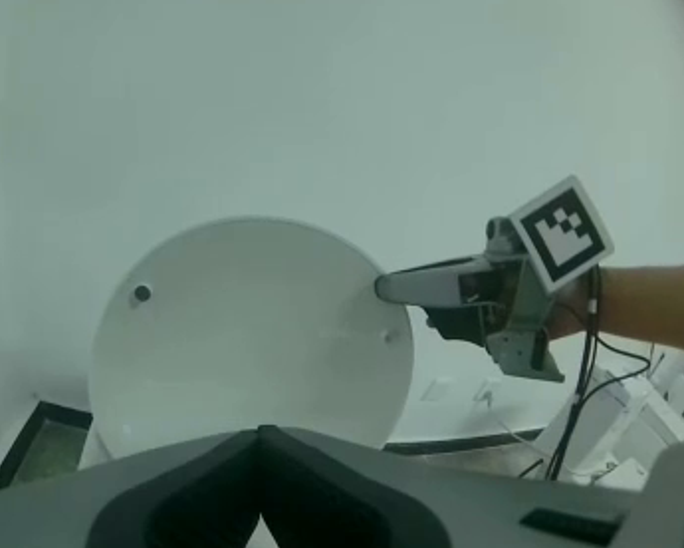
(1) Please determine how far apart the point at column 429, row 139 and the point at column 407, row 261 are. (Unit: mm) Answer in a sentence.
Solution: Taking depth into account, the point at column 429, row 139 and the point at column 407, row 261 are 248 millimetres apart.
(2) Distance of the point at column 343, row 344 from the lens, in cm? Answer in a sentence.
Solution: The point at column 343, row 344 is at a depth of 28.1 centimetres.
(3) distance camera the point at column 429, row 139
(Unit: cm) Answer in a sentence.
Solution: The point at column 429, row 139 lies at roughly 58.1 centimetres from the camera.
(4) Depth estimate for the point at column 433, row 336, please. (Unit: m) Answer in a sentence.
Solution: The distance from the camera to the point at column 433, row 336 is 0.768 metres.
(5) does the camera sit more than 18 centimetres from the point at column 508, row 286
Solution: yes
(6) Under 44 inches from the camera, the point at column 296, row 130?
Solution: yes
